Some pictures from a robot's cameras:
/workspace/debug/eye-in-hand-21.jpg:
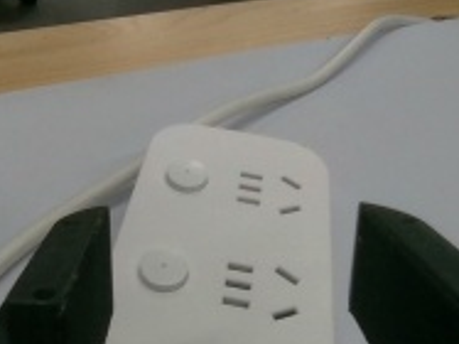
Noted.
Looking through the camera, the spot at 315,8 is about 42.7 centimeters away.
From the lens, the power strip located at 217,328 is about 14.5 centimeters away.
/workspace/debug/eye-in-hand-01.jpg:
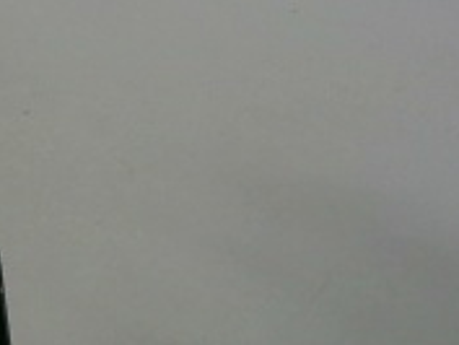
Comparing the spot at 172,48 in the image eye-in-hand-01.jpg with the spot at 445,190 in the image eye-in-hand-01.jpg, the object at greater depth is the spot at 172,48 in the image eye-in-hand-01.jpg.
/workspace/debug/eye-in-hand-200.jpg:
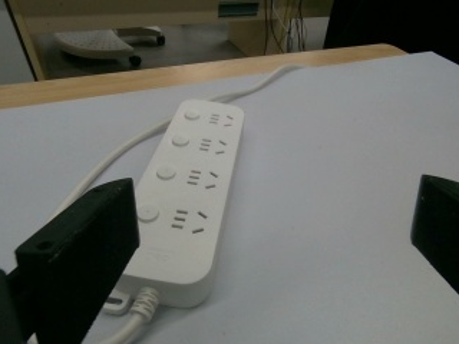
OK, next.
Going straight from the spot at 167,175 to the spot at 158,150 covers 3.4 centimeters.
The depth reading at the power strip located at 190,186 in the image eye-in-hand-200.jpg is 23.8 centimeters.
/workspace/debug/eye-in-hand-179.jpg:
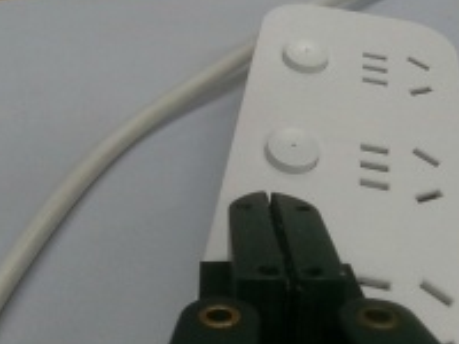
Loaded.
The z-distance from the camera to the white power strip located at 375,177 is 13.4 centimeters.
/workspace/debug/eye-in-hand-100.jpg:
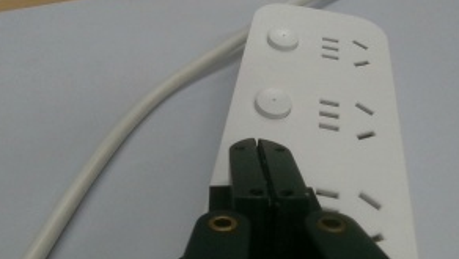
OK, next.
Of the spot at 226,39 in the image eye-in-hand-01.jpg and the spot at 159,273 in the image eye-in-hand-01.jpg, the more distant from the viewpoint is the spot at 226,39 in the image eye-in-hand-01.jpg.
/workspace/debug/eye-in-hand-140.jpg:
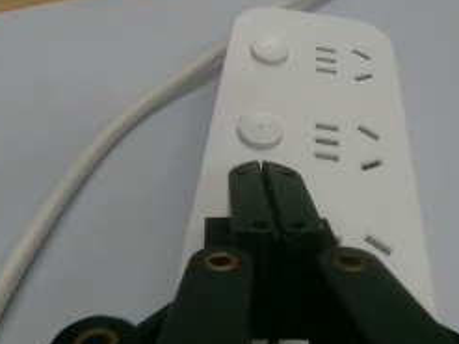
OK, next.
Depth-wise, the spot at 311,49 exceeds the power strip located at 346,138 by 2.8 centimeters.
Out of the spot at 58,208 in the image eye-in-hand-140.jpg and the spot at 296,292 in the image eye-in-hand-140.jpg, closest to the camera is the spot at 296,292 in the image eye-in-hand-140.jpg.
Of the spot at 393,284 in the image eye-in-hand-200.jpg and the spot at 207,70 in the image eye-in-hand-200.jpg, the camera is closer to the spot at 393,284 in the image eye-in-hand-200.jpg.
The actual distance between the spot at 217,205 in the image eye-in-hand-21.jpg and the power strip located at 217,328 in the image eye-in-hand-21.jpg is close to 4.8 centimeters.
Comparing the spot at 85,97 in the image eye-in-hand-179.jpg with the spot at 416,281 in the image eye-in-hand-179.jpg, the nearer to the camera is the spot at 416,281 in the image eye-in-hand-179.jpg.
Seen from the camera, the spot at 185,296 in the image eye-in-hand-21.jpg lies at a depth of 15.1 centimeters.
